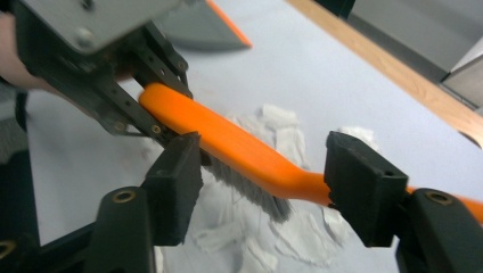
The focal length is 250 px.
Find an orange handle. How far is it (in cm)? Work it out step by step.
Pixel: (230, 145)
Edge pixels: (226, 164), (245, 131)
Size in the image = √((245 − 226)² + (164 − 131)²) = 38 px
True size ≈ 2.1 cm
Distance = focal length × true size ÷ size in the image = 250 × 2.1 ÷ 38 = 13.8 cm
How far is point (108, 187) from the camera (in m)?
0.256
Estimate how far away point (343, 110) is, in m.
0.349
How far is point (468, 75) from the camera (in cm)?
133.2
